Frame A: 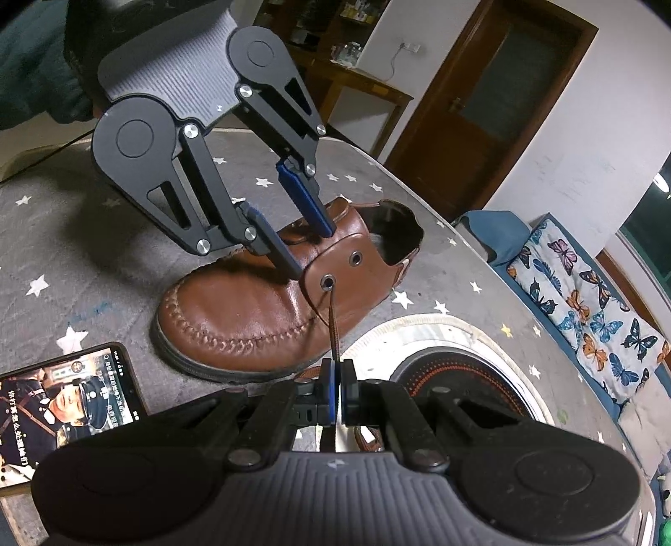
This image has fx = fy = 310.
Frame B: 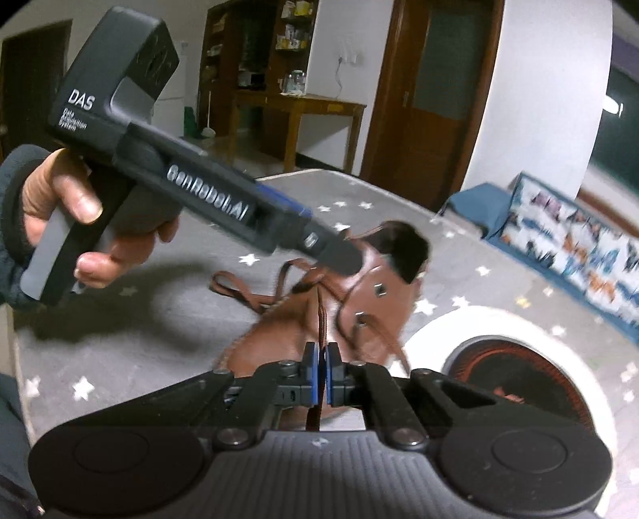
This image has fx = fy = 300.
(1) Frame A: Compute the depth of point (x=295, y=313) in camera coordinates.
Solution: 20.8 cm
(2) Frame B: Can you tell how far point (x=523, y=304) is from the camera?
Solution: 36.5 cm
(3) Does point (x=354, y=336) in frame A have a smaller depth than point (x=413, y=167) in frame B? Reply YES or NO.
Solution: YES
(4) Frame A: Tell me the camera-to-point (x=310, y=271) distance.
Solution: 20.8 cm
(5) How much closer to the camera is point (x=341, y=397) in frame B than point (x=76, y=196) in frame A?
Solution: 14.6 cm
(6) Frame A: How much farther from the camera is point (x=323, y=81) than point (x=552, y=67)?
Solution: 122.4 cm
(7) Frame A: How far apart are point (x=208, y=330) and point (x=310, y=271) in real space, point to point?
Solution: 7.8 cm
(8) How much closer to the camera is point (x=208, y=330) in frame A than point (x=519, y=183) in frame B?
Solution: 129.0 cm
